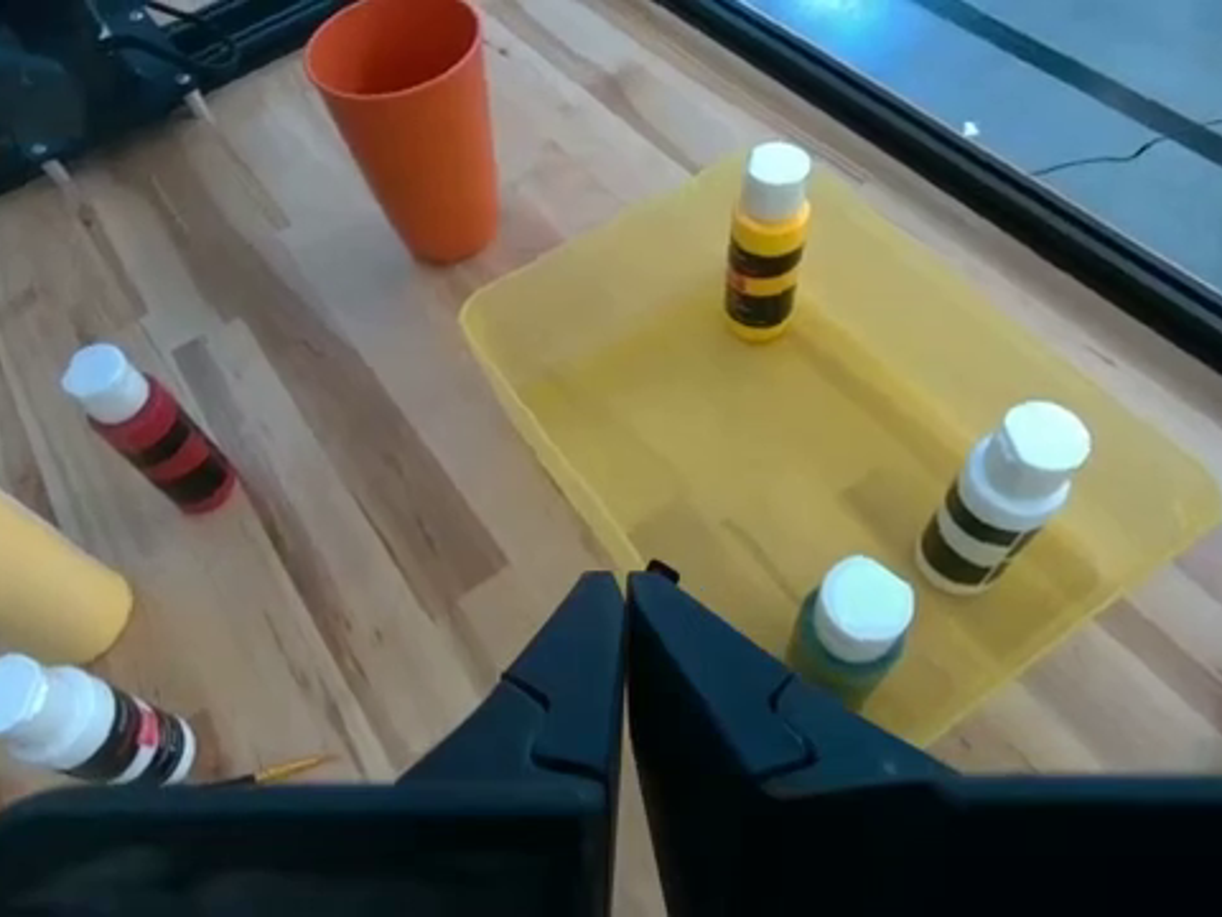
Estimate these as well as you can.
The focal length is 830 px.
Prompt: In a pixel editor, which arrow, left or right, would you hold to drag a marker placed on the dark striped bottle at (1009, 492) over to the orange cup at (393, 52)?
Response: left

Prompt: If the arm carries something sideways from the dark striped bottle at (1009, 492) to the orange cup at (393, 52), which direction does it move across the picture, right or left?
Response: left

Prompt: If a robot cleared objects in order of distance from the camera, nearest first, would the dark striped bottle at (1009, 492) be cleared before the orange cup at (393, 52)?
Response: yes

